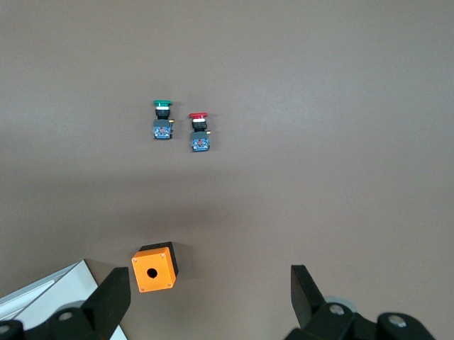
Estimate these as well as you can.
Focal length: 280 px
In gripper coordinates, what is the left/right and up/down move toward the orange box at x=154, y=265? left by 13.8 cm and down by 18.3 cm
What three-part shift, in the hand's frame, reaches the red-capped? left by 4.4 cm, up by 12.7 cm and forward by 41.0 cm
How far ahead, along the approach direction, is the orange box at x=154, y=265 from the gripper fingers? 38.5 cm
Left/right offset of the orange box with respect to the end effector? left by 13.8 cm
